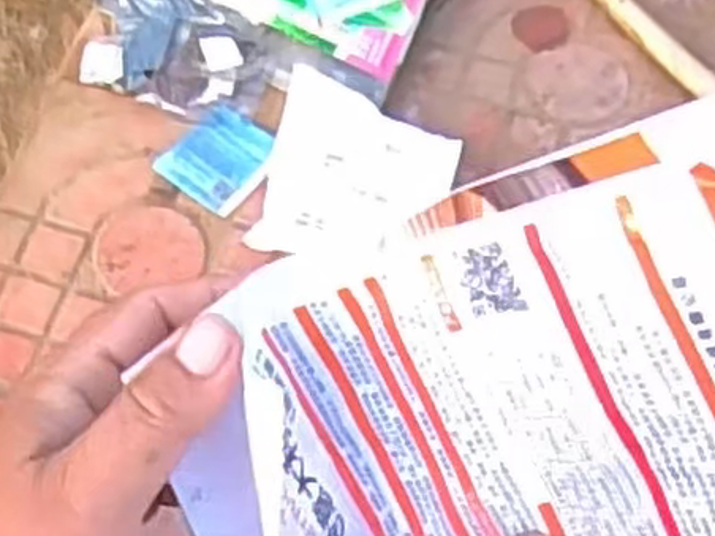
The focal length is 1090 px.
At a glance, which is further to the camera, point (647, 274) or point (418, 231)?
point (418, 231)

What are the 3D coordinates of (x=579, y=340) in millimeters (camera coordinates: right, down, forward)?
(54, 18, 272)

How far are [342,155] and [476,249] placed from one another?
64.6 centimetres

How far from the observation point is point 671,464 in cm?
27.3

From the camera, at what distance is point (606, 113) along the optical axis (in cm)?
99.3

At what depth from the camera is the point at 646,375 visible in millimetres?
265

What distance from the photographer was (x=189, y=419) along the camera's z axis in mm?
267

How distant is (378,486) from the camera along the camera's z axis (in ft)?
1.074

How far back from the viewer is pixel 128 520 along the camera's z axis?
26.3cm

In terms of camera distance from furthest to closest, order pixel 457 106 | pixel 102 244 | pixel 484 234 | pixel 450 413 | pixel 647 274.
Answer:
pixel 457 106, pixel 102 244, pixel 450 413, pixel 484 234, pixel 647 274

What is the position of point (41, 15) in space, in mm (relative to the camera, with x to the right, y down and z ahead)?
(-299, -240, 1017)

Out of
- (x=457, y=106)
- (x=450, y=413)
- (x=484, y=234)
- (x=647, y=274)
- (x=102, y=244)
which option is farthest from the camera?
(x=457, y=106)

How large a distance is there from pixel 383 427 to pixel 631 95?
0.748 meters

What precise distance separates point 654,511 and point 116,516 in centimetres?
13.6

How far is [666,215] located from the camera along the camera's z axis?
243 millimetres

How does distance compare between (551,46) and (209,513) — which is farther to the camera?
(551,46)

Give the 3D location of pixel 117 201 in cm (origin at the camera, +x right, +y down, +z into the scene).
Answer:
(-20.3, -5.6, 91.3)

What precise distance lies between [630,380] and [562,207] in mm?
46

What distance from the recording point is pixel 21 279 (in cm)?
87.8

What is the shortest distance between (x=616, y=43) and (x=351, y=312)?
781 millimetres

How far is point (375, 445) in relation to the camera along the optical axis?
32.3cm

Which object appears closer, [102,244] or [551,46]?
[102,244]

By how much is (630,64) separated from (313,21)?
0.288 meters
